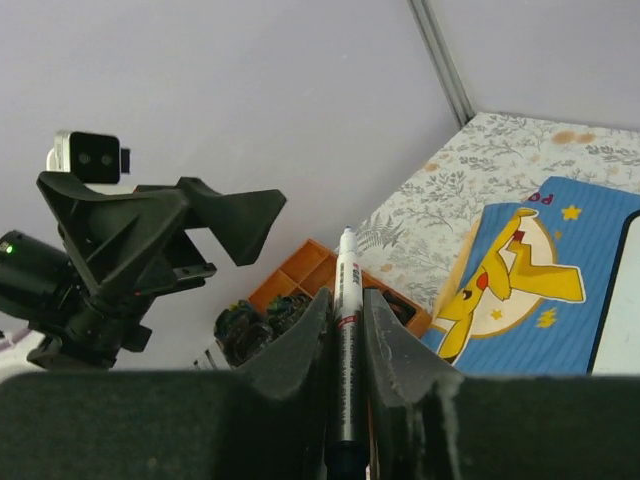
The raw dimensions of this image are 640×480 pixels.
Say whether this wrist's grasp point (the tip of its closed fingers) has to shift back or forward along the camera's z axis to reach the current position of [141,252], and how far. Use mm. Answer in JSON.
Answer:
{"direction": "forward", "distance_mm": 118}

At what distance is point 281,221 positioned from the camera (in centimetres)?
87.1

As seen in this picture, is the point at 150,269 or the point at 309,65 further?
the point at 309,65

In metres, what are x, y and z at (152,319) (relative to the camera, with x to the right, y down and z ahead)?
(-0.306, 0.146, 0.816)

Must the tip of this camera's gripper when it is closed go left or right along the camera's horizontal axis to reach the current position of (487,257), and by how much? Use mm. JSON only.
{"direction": "right", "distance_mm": 240}

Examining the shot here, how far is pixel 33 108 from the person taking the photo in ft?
2.089

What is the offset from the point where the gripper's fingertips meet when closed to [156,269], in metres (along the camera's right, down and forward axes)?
(-0.126, 0.001, 0.166)

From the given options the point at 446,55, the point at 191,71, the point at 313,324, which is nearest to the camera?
the point at 313,324

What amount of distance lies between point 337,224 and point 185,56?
42.8 centimetres

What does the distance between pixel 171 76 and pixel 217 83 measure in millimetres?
72

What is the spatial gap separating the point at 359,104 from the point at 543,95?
13.79 inches

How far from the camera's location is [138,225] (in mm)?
274

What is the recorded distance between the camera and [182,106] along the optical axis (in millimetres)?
721

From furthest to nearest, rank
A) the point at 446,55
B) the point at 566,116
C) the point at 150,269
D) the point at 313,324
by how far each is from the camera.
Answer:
the point at 446,55 → the point at 566,116 → the point at 150,269 → the point at 313,324

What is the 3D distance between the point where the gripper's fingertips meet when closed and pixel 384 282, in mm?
608

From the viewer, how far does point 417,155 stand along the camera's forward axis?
0.977 m

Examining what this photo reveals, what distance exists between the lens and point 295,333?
102mm

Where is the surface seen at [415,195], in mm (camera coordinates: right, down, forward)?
(195, -90, 869)

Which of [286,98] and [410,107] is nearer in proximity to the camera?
[286,98]

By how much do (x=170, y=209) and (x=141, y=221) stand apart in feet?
0.084

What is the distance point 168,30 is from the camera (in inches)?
26.66

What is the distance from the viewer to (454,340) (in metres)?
0.572

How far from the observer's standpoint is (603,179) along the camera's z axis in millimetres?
641

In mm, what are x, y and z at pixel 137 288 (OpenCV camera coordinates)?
(-121, 32, 296)

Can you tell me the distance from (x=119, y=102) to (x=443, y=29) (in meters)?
0.623

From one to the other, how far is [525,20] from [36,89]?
2.483 ft
